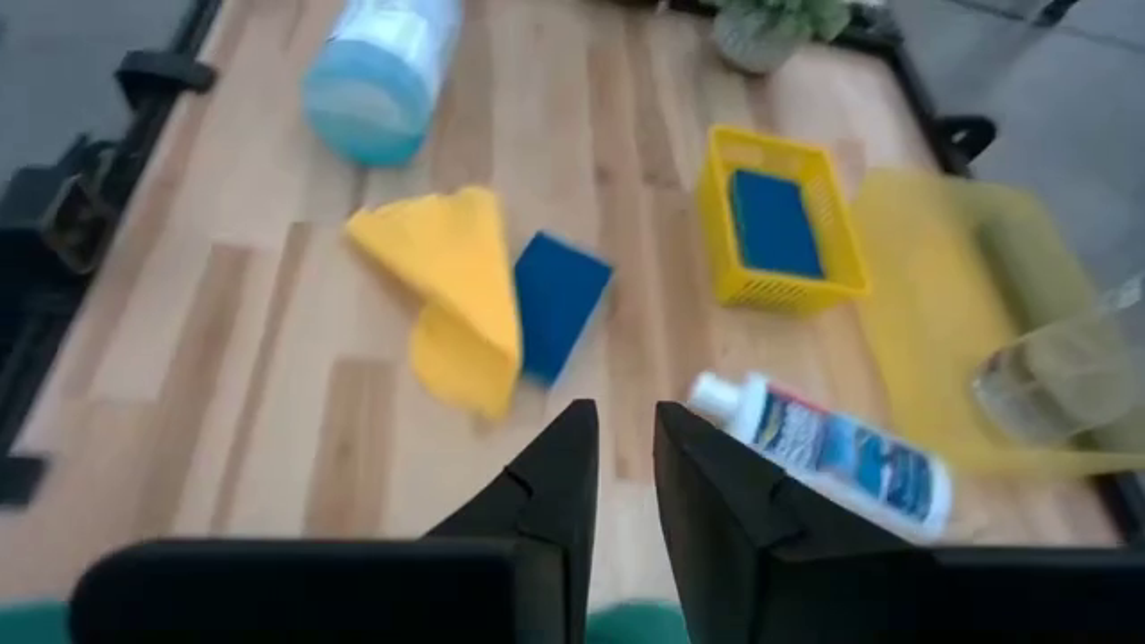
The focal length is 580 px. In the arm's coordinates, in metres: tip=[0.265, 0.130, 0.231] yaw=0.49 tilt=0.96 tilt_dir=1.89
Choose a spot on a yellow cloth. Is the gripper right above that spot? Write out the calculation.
Yellow cloth: at (432, 235)
Spot straight below the gripper: (482, 603)
Gap right in the picture ≈ -0.056 m
Gap up in the picture ≈ 0.222 m
Picture right, in the arm's axes = (cos(yaw), sin(yaw)) = (cos(0.49), sin(0.49)) = (0.882, 0.471)
Picture up, in the arm's axes = (-sin(yaw), cos(yaw)) = (-0.471, 0.882)
Move = gap right * picture right + gap up * picture up = -0.056 * (0.882, 0.471) + 0.222 * (-0.471, 0.882) = (-0.154, 0.169) m
Target = tip + move = (0.265, 0.130) + (-0.154, 0.169) = (0.111, 0.299) m
Distance to move = sqrt((-0.154)^2 + 0.169^2) = 0.229 m
Lined up (within 0.02 m)? 0.229 >= 0.02, so no
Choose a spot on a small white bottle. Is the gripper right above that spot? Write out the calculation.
Small white bottle: at (881, 476)
Spot straight below the gripper: (482, 603)
Gap right in the picture ≈ 0.248 m
Gap up in the picture ≈ 0.078 m
Picture right, in the arm's axes = (cos(yaw), sin(yaw)) = (cos(0.49), sin(0.49)) = (0.882, 0.471)
Picture up, in the arm's axes = (-sin(yaw), cos(yaw)) = (-0.471, 0.882)
Move = gap right * picture right + gap up * picture up = 0.248 * (0.882, 0.471) + 0.078 * (-0.471, 0.882) = (0.182, 0.186) m
Target = tip + move = (0.265, 0.130) + (0.182, 0.186) = (0.447, 0.316) m
Distance to move = sqrt(0.182^2 + 0.186^2) = 0.260 m
Lined up (within 0.02 m)? 0.260 >= 0.02, so no
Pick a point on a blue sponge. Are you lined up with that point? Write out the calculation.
Blue sponge: at (773, 226)
Spot straight below the gripper: (482, 603)
Gap right in the picture ≈ 0.204 m
Gap up in the picture ≈ 0.276 m
Picture right, in the arm's axes = (cos(yaw), sin(yaw)) = (cos(0.49), sin(0.49)) = (0.882, 0.471)
Picture up, in the arm's axes = (-sin(yaw), cos(yaw)) = (-0.471, 0.882)
Move = gap right * picture right + gap up * picture up = 0.204 * (0.882, 0.471) + 0.276 * (-0.471, 0.882) = (0.050, 0.340) m
Target = tip + move = (0.265, 0.130) + (0.050, 0.340) = (0.315, 0.470) m
Distance to move = sqrt(0.050^2 + 0.340^2) = 0.344 m
Lined up (within 0.02 m)? 0.344 >= 0.02, so no
